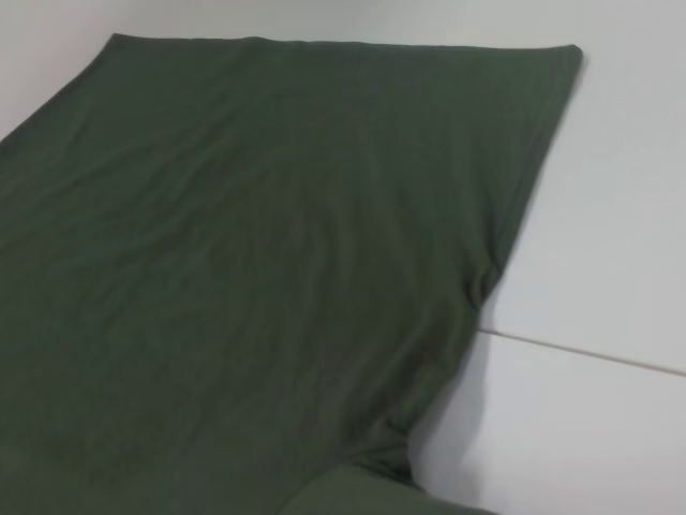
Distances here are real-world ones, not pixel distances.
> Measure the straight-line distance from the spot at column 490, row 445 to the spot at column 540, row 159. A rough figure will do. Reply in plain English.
The straight-line distance between the spot at column 490, row 445 and the spot at column 540, row 159 is 24 cm.
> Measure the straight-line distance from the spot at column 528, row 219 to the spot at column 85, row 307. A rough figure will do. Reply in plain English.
The straight-line distance between the spot at column 528, row 219 and the spot at column 85, row 307 is 33 cm.
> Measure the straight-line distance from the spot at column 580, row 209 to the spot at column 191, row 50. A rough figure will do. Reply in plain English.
The straight-line distance between the spot at column 580, row 209 and the spot at column 191, row 50 is 48 cm.
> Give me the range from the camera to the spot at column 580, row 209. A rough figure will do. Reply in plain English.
The spot at column 580, row 209 lies at roughly 45 cm from the camera.
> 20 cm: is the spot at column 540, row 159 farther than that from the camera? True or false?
True.
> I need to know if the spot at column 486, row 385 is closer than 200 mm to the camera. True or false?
False.
